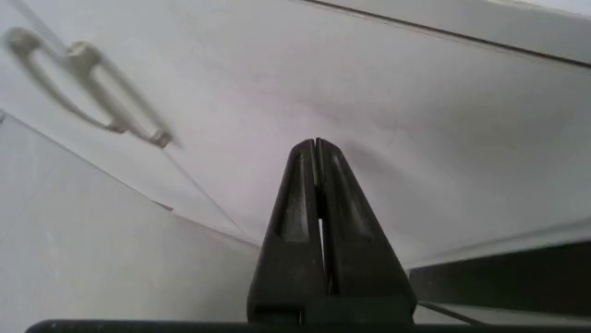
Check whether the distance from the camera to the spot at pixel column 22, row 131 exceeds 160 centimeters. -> No.
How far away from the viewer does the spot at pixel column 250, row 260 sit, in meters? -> Estimated at 0.899 meters.
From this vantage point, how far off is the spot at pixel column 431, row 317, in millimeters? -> 844 millimeters.
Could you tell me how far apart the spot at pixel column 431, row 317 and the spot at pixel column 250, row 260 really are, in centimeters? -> About 54.1 centimeters, straight-line.
